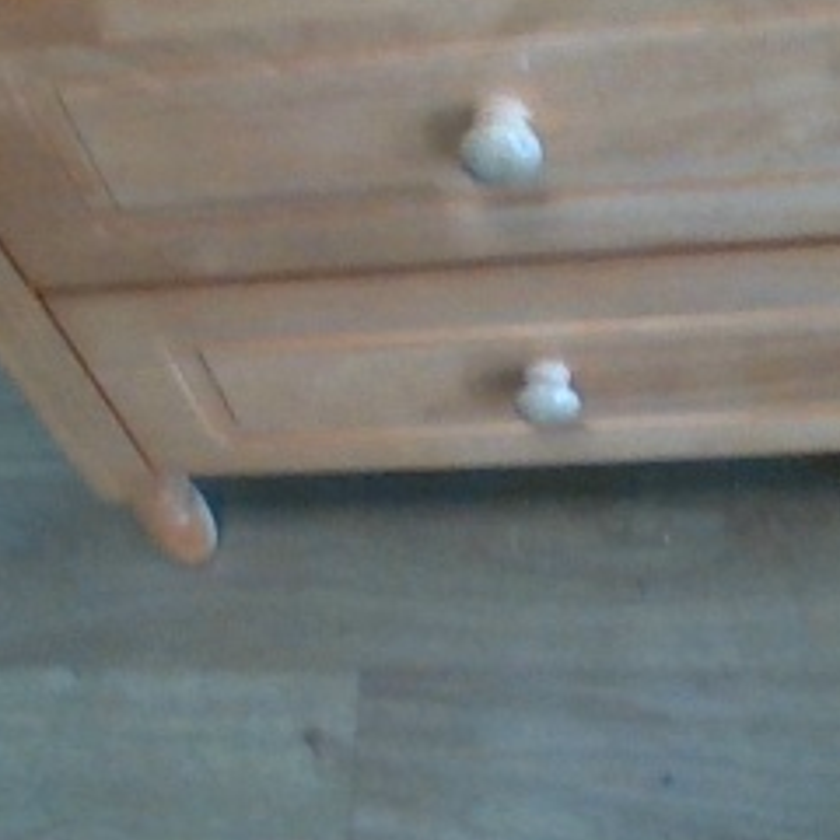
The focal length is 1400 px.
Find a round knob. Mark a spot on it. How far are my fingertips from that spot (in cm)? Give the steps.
Where the fingertips would meet: at (472, 641), depth ~ 10.0 cm
Round knob: at (505, 155), depth ~ 41.8 cm
Forward = object depth - fingertip depth = 41.8 - 10.0 = 31.8 cm
Right of the fingertips ~ 3.5 cm
Down from the fingertips ~ -7.4 cm
Straight-line distance = sqrt(forward**2 + right**2 + down**2) = sqrt(31.8**2 + 3.5**2 + (-7.4)**2) = 32.8 cm
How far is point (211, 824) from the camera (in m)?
0.656
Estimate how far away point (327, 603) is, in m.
0.709
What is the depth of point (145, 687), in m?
0.705
